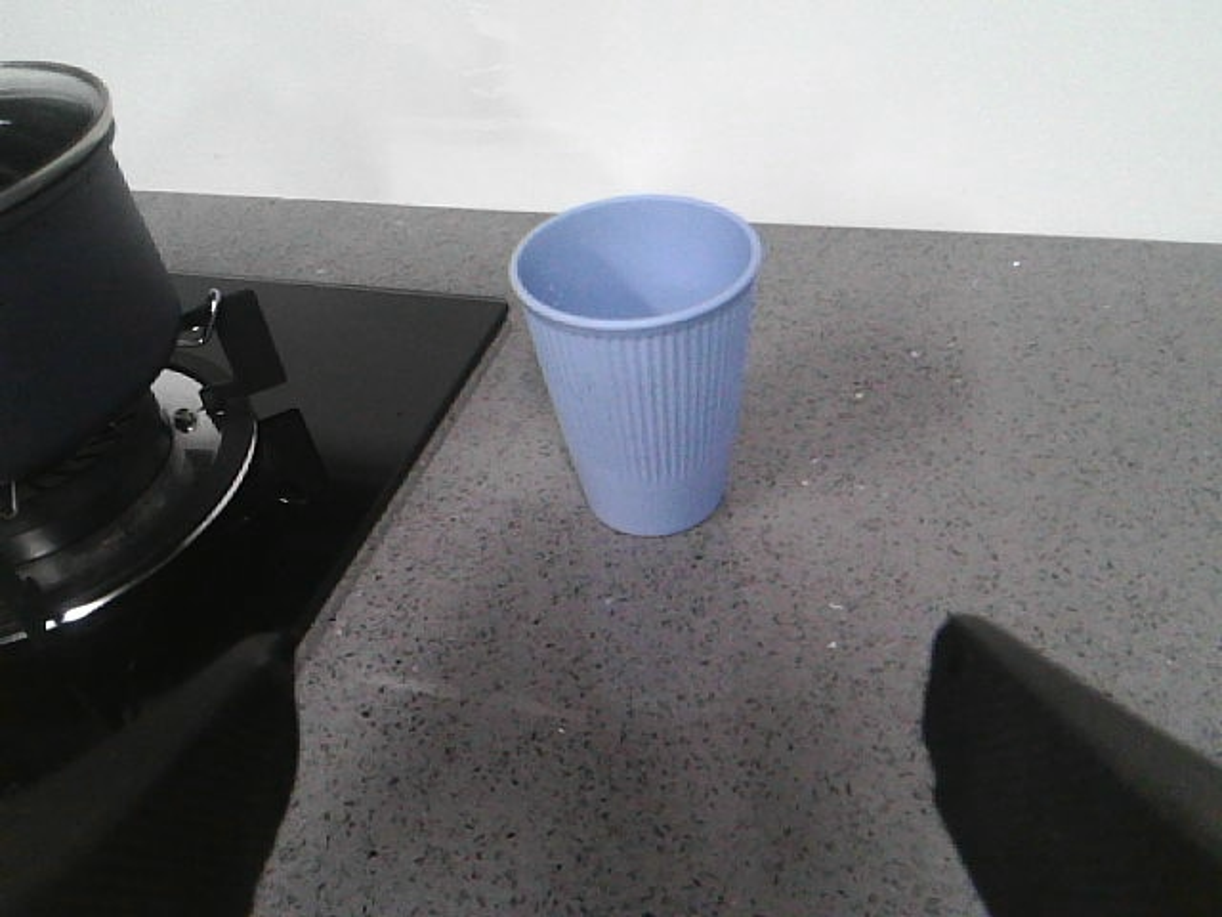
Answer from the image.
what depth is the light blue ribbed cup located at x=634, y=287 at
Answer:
347mm
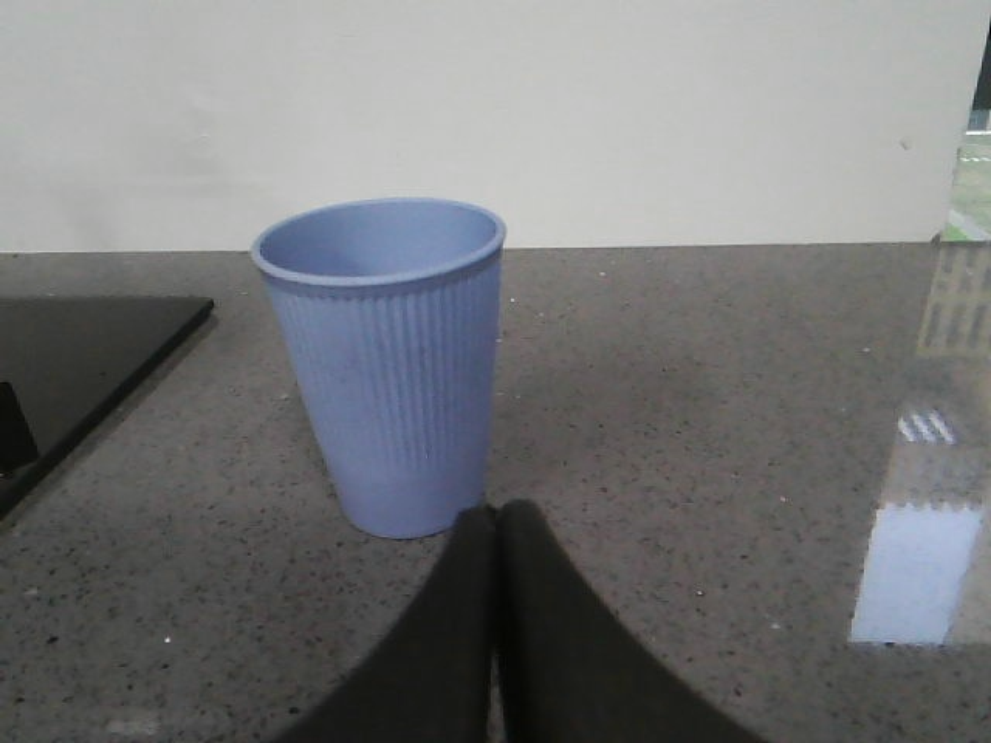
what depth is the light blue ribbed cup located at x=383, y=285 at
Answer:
216mm
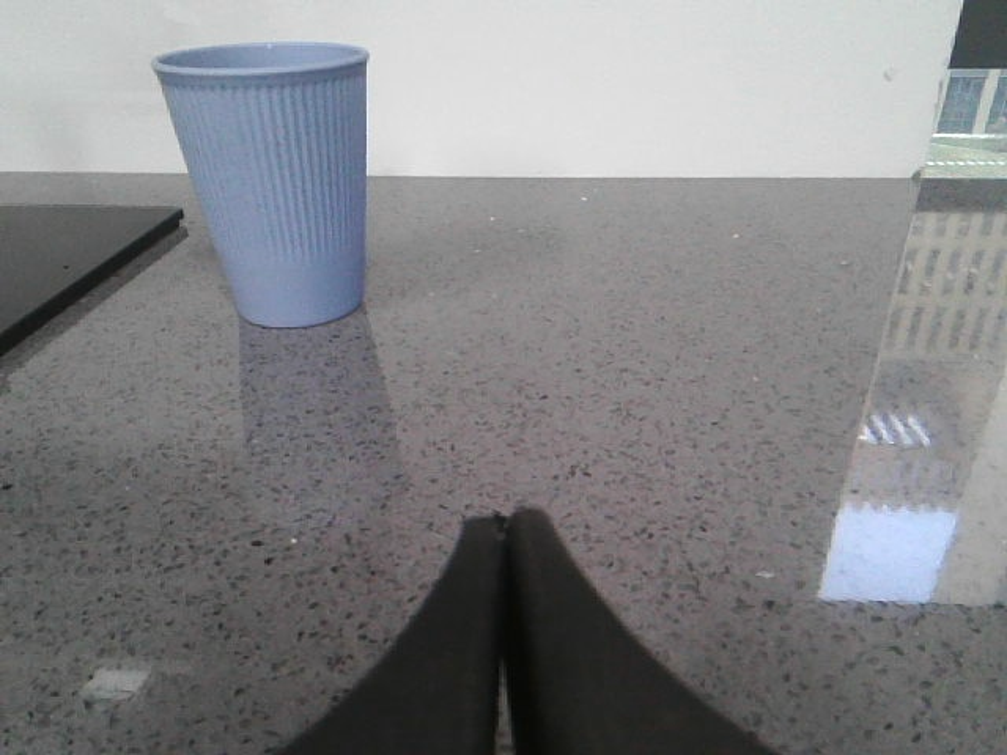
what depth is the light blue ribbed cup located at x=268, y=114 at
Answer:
277mm
